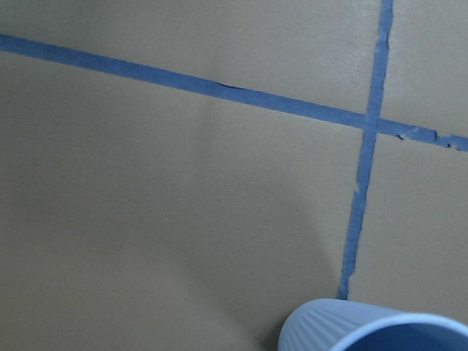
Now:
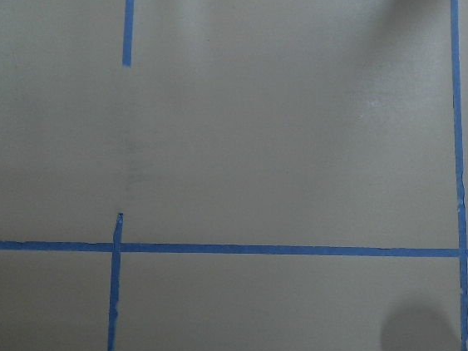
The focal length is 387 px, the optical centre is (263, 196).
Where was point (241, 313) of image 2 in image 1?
out of view
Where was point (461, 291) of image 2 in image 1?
[357, 188]
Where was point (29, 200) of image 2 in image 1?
out of view
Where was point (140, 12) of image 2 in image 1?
out of view
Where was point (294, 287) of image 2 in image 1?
[39, 120]
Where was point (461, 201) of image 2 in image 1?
[384, 36]
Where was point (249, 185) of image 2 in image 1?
out of view
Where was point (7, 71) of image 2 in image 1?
out of view
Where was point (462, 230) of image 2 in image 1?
[377, 85]
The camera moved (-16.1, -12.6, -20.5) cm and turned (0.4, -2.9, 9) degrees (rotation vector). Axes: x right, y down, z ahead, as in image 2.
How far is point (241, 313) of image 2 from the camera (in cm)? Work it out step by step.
In image 1: out of view, so can't triangulate
Estimated depth ≈ 43.1 cm
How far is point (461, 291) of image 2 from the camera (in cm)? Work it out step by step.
In image 1: (357, 188)
Lens distortion: small
Without the rotation = (357, 188) rotated by (-0.4, 2.9, -9) degrees = (376, 174)
Shift in y = 174 − 291 = -117 px
Pixels from centre = 174 − 196 = -22 px
Depth = (focal length × move down − pixels from centre × move ahead) ÷ shift = (387 × (-12.6) − (-22) × (-20.5)) ÷ (-117) = (-4876.2 − 451) ÷ (-117) = -5327.2 ÷ (-117) = 45.5 cm
